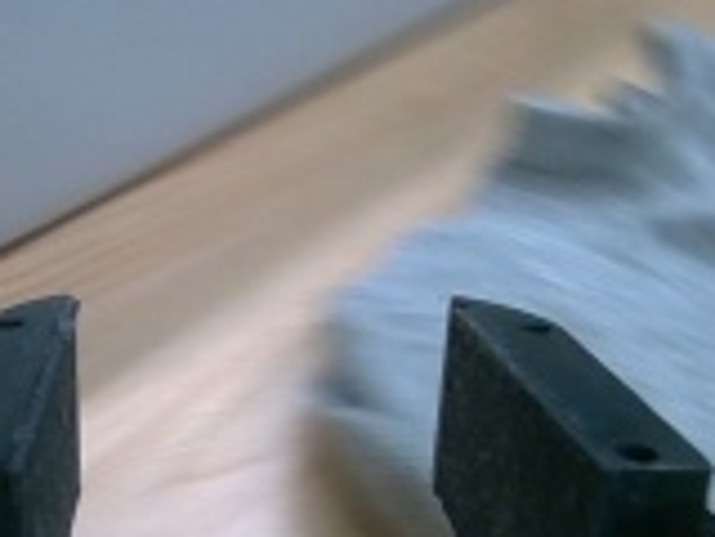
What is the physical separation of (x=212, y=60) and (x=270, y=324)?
0.206 feet

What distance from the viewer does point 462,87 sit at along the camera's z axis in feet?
0.997

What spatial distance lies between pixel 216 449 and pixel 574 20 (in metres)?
0.243

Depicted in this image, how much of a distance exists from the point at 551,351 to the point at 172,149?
0.149m

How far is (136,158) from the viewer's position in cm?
21.3

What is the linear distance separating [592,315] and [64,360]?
13.6 cm

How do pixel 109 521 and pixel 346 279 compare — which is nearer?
pixel 109 521

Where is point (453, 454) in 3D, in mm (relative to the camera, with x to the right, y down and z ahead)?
(10, 19, 103)

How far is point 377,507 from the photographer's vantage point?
0.550ft

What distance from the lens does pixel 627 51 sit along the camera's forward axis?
0.349 metres

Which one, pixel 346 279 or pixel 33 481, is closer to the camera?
pixel 33 481

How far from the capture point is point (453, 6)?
32.2 cm

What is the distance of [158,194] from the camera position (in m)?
0.229

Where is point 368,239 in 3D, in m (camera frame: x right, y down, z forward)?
(0.002, -0.007, 0.233)

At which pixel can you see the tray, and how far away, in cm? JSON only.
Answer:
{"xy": [73, 55], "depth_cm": 17.8}

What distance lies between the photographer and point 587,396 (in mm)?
87

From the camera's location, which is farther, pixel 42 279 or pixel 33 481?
pixel 42 279

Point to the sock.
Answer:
[699, 293]

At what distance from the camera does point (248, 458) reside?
6.82 inches
